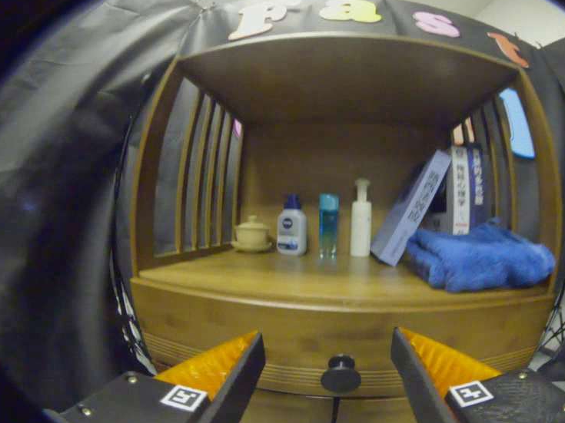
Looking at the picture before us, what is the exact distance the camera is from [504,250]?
0.636 feet

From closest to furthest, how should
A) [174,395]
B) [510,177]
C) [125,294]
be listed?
[174,395], [510,177], [125,294]

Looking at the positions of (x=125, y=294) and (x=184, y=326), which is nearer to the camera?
(x=184, y=326)

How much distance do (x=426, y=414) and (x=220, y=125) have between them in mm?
570

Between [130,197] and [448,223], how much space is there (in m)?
0.780

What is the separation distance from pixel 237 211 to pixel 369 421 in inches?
22.21

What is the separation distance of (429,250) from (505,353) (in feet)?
0.626

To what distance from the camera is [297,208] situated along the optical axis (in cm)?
51.7

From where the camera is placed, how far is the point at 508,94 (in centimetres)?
51.2

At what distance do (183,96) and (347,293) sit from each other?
0.789m

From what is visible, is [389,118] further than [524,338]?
Yes

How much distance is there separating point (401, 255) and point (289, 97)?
427mm

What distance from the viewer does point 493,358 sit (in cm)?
16.2

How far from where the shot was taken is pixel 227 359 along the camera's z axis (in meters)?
0.106

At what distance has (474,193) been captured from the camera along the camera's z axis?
1.163 ft

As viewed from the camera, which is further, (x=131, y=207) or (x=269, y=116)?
(x=269, y=116)

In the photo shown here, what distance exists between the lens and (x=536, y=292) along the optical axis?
16.6cm

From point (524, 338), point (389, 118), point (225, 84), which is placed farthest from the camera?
point (389, 118)

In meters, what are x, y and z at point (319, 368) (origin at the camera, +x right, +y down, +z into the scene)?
(0.031, 0.184, 0.210)

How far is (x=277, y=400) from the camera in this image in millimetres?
217

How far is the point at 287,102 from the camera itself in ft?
1.663

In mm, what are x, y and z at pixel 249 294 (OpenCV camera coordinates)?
(-37, 98, 250)

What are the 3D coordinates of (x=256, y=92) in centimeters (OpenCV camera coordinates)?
(-6.5, -28.0, 46.3)
